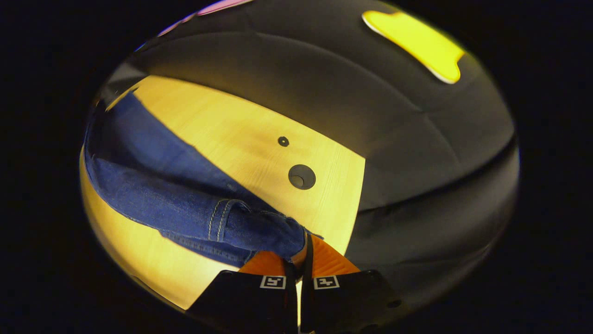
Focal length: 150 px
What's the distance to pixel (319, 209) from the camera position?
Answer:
About 28.4 centimetres
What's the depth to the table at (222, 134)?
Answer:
About 26.5 centimetres
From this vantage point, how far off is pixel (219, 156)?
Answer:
About 24.6 centimetres
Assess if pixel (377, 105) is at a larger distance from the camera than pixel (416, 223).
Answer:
No
